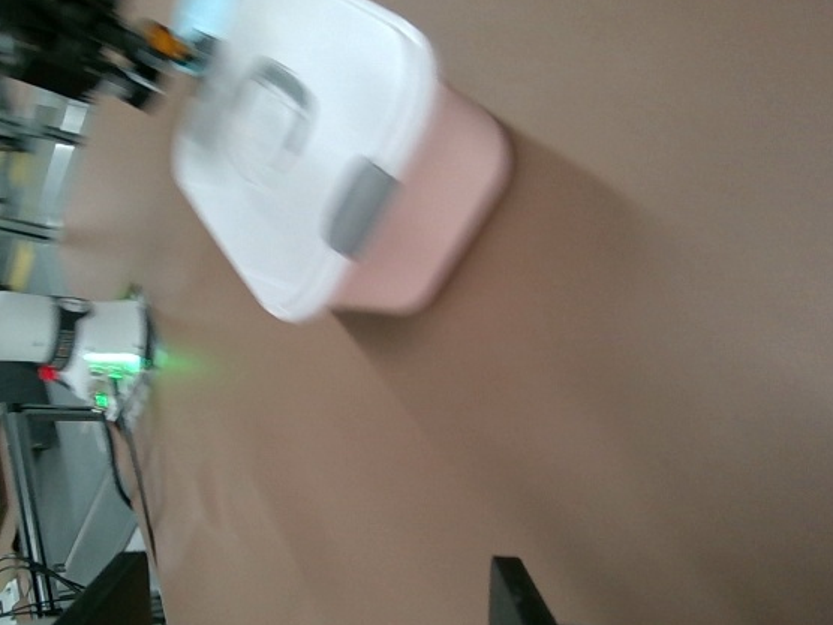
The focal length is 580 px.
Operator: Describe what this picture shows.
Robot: A tilted, slightly blurry view of a pink container with a white lid on a brown surface, with robotic equipment along the left side.
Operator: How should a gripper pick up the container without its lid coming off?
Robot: Grip the sides of its base
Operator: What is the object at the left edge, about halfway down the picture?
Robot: A white machine with a glowing green light
Operator: Straight-line distance, gripper fingertips to the box at pixel (330, 191)? Tell me briefly.
Robot: Around 316 mm to the box at pixel (330, 191).
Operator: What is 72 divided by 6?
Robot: 12
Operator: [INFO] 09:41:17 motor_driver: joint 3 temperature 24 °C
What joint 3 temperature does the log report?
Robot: The log reports a joint 3 temperature of 24 °C.
